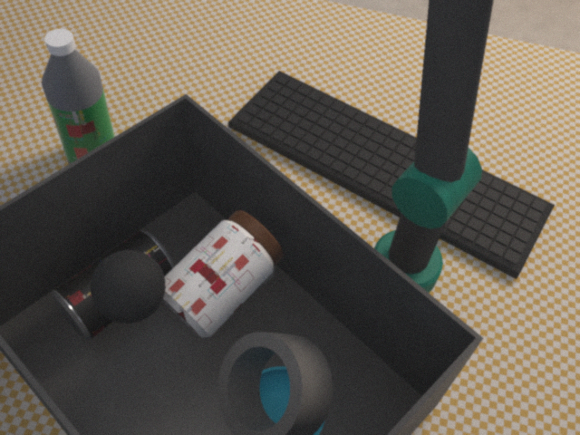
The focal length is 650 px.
Let me check the distance from the jar seen at (221, 273) to point (479, 244). Round it. -> 36 cm
Next: the keyboard seen at (379, 159) or the bottle seen at (75, 97), which is closer to the camera? -> the bottle
Report the point-to-point distance between the keyboard seen at (379, 159) and the bottle seen at (75, 97). Round it. -> 39 cm
How long would a straight line from point (562, 59) to point (90, 355) be? Round it. -> 84 cm
How much is the distance from point (215, 381) to point (448, 294)? Round it. -> 29 cm
Compute the norm of the vector from point (148, 246) to point (258, 297). Round it. -> 14 cm
